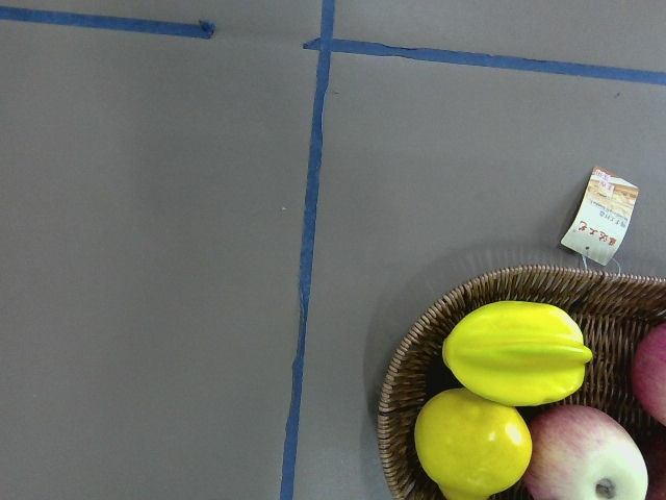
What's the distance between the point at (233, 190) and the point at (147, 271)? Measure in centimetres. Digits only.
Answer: 9.2
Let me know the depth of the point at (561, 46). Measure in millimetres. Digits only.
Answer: 392
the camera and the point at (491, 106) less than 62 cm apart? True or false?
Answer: true
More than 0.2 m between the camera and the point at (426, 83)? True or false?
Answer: true
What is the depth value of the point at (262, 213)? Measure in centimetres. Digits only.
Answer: 38.0
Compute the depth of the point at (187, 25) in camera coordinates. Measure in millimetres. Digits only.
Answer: 376
